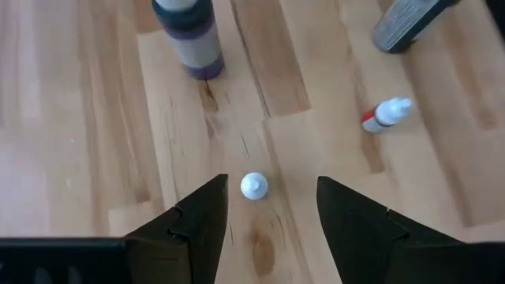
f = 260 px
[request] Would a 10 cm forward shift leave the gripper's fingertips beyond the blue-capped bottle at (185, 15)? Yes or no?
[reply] Yes
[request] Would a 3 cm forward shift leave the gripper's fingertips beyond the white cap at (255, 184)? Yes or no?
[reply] No
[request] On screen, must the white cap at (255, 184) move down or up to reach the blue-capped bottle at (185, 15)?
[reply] Up
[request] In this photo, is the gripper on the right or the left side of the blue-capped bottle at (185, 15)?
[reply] Right
